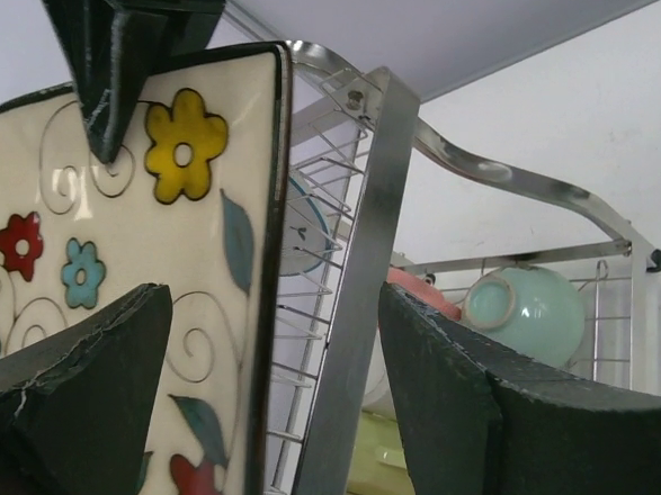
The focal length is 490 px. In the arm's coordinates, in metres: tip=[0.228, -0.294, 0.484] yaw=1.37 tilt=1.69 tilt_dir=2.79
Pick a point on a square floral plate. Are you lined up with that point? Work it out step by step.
Square floral plate: at (166, 216)
Going straight down, the gripper lands: right of the picture
Offset right in the picture ≈ -0.041 m
Offset up in the picture ≈ 0.062 m
Picture right, in the arm's axes = (cos(yaw), sin(yaw)) = (cos(1.37), sin(1.37)) = (0.199, 0.980)
Picture up, in the arm's axes = (-sin(yaw), cos(yaw)) = (-0.980, 0.199)
Move = offset right × picture right + offset up × picture up = -0.041 × (0.199, 0.980) + 0.062 × (-0.980, 0.199) = (-0.069, -0.028) m
Goal = tip + move = (0.228, -0.294) + (-0.069, -0.028) = (0.159, -0.322) m
Length of the move = √((-0.069)² + (-0.028)²) = 0.074 m
Lined up (within 0.02 m)? 0.074 ≥ 0.02, so no
